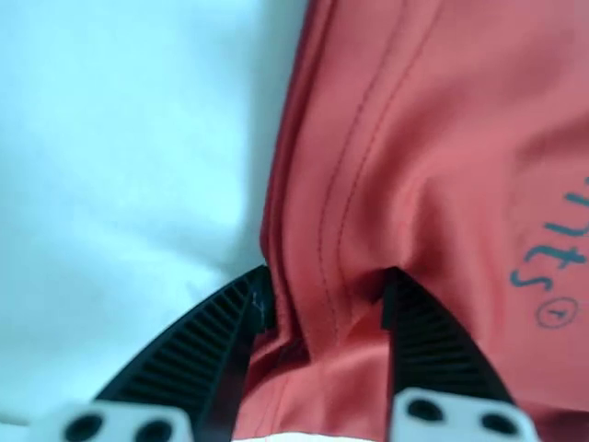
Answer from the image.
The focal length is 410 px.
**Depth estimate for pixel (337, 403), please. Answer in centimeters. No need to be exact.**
15 centimeters.

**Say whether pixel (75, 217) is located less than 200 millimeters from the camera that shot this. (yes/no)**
Yes.

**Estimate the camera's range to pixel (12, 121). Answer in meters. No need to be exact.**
0.09 meters.

